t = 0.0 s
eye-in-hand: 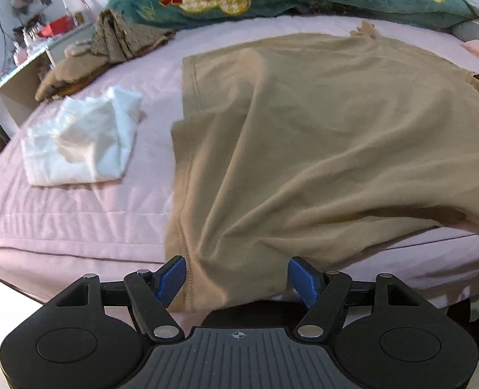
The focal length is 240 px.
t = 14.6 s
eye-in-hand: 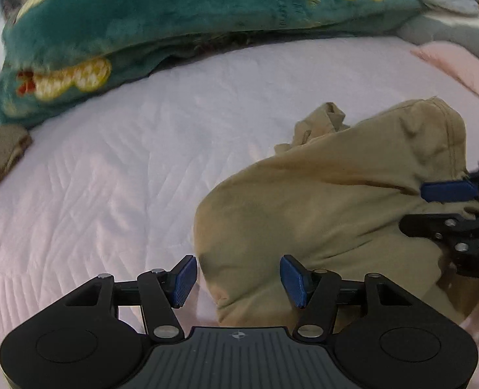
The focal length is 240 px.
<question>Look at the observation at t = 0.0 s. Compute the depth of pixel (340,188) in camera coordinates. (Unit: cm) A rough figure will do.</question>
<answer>17</answer>
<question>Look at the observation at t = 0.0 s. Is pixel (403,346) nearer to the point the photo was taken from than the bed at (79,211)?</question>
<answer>Yes</answer>
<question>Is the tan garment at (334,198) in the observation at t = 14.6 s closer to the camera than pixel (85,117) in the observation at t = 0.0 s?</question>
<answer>Yes</answer>
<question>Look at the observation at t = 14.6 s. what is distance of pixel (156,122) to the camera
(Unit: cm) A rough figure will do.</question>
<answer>35</answer>
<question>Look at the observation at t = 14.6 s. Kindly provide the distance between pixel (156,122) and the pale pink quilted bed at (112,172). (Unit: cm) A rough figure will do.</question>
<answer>11</answer>
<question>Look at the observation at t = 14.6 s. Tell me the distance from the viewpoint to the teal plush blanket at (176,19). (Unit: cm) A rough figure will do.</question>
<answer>41</answer>
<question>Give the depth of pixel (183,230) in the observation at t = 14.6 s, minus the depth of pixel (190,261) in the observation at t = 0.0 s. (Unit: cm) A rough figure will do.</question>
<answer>5</answer>
